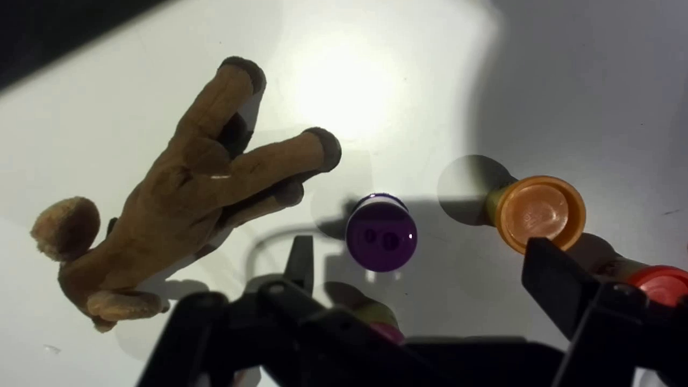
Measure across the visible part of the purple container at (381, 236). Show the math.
Real size ≈ 4.4 cm
Edges: (347, 246), (412, 220)
Size in pixels = sqrt((412 - 347)^2 + (246 - 220)^2) = 70 px
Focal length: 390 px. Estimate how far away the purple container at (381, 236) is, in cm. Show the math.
Distance = focal length * real size / size in pixels = 390 * 4.4 / 70 = 24.5 cm
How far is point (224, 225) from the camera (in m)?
0.294
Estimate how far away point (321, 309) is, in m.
0.099
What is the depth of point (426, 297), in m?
0.307
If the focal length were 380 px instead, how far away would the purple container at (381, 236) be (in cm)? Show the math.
Distance = focal length * real size / size in pixels = 380 * 4.4 / 70 = 23.9 cm
